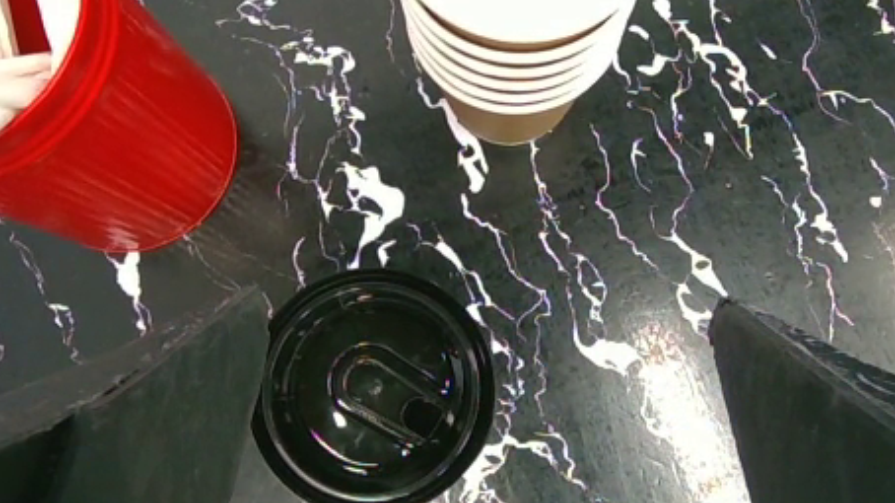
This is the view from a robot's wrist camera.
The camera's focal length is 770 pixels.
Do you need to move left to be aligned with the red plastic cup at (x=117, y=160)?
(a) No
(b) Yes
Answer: (b)
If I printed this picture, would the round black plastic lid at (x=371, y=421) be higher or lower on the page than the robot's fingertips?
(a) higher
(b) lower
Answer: (b)
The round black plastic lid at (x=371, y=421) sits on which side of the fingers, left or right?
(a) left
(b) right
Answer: (a)
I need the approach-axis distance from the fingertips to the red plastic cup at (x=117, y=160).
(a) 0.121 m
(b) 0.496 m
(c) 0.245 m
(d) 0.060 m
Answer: (a)
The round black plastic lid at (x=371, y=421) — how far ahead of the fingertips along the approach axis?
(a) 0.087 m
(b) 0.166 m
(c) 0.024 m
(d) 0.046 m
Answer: (d)
